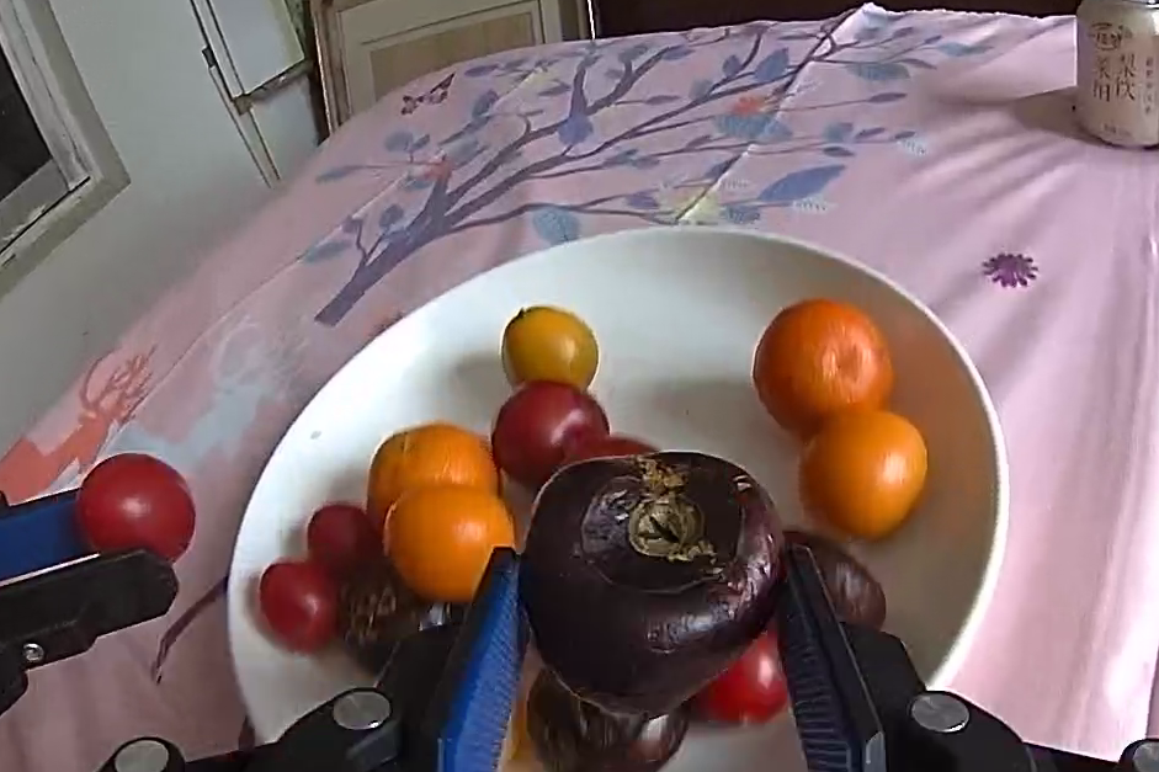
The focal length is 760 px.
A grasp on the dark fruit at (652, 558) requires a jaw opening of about 39 millimetres.
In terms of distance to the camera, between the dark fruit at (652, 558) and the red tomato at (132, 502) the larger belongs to the red tomato.
